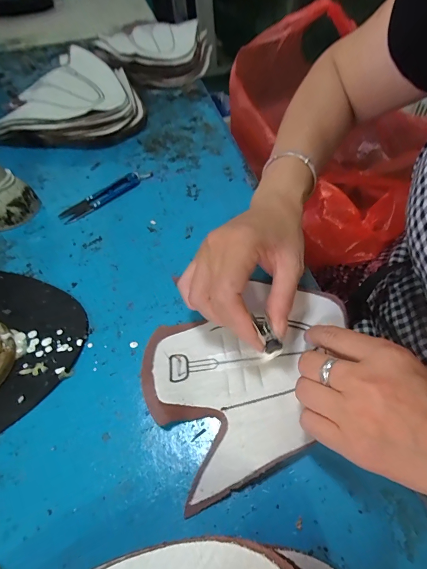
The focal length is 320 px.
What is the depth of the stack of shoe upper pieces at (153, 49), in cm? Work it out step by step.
Endpoints: (97, 53), (211, 44)
Actual size: about 21.4 cm
Apparent size = sqrt((211 - 97)^2 + (53 - 44)^2) = 114 px
Depth = focal length * actual size / apparent size = 320 * 21.4 / 114 = 60.1 cm
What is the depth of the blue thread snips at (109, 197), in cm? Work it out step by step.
Endpoints: (64, 222), (150, 172)
Actual size: about 12.2 cm
Apparent size = sqrt((150 - 64)^2 + (222 - 172)^2) = 99 px
Depth = focal length * actual size / apparent size = 320 * 12.2 / 99 = 39.4 cm
